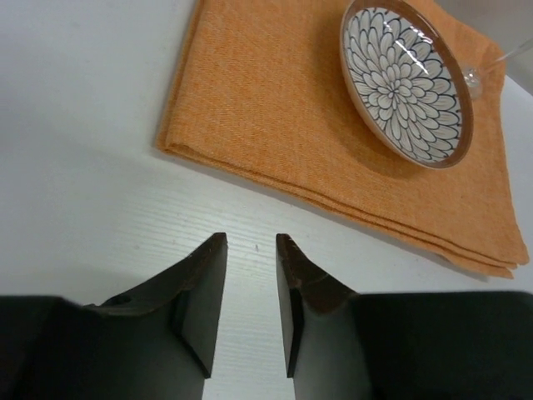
Is the cloth at pixel (261, 110) within a radius of 7 cm around the gripper fingertips? Return JSON. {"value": false}
left/right distance from the fingertips to the bowl at pixel (408, 89)
Report lengths in cm. Return JSON. Use signs: + is left. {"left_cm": -17.4}
Ignoring left-right and up-down, how far ahead of the fingers along the tool axis is the bowl at pixel (408, 89)? Report lengths in cm. Return JSON. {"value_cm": 26.8}
